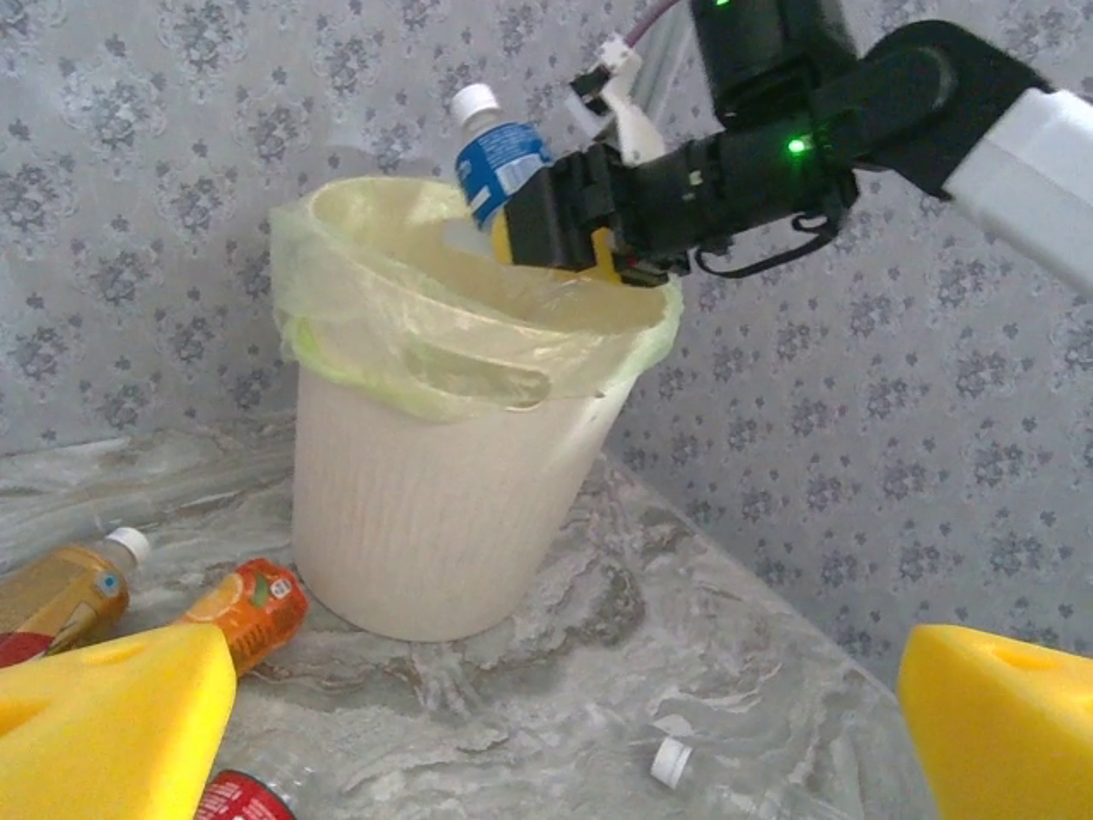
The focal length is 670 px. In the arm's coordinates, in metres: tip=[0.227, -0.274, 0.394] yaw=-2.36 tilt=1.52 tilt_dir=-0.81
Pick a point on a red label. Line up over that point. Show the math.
Red label: at (233, 795)
Going straight down, the gripper lands: below the picture
Offset right in the picture ~ -0.083 m
Offset up in the picture ~ 0.143 m
Picture right, in the arm's axes = (cos(yaw), sin(yaw)) = (cos(-2.36), sin(-2.36)) = (-0.710, -0.704)
Picture up, in the arm's axes = (-sin(yaw), cos(yaw)) = (0.704, -0.710)
Move = offset right * picture right + offset up * picture up = -0.083 * (-0.710, -0.704) + 0.143 * (0.704, -0.710) = (0.160, -0.043) m
Goal = tip + move = (0.227, -0.274) + (0.160, -0.043) = (0.387, -0.317) m
Length of the move = sqrt(0.160**2 + (-0.043)**2) = 0.166 m
Lined up before moving (within 0.02 m)? 0.166 >= 0.02, so no
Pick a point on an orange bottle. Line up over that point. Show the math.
Orange bottle: at (260, 605)
Going straight down, the gripper lands: below the picture
Offset right in the picture ~ -0.117 m
Offset up in the picture ~ 0.268 m
Picture right, in the arm's axes = (cos(yaw), sin(yaw)) = (cos(-2.36), sin(-2.36)) = (-0.710, -0.704)
Picture up, in the arm's axes = (-sin(yaw), cos(yaw)) = (0.704, -0.710)
Move = offset right * picture right + offset up * picture up = -0.117 * (-0.710, -0.704) + 0.268 * (0.704, -0.710) = (0.272, -0.108) m
Goal = tip + move = (0.227, -0.274) + (0.272, -0.108) = (0.499, -0.382) m
Length of the move = sqrt(0.272**2 + (-0.108)**2) = 0.293 m
Lined up before moving (within 0.02 m)? 0.293 >= 0.02, so no
